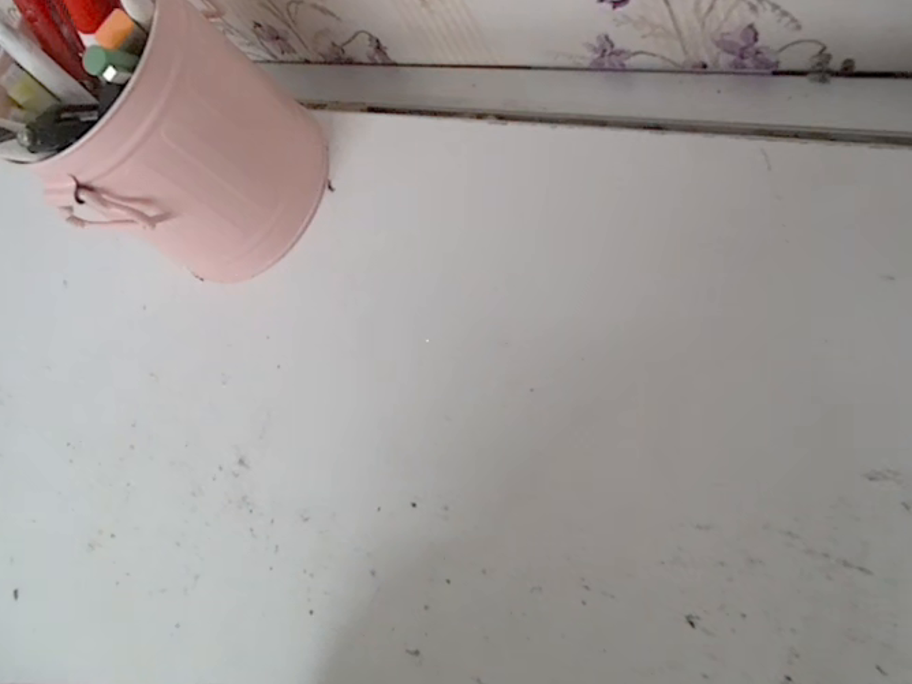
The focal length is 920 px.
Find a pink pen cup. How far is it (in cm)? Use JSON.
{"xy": [197, 168], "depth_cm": 36.5}
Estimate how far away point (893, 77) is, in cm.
33.4
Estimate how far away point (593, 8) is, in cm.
36.4
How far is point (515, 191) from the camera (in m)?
0.370
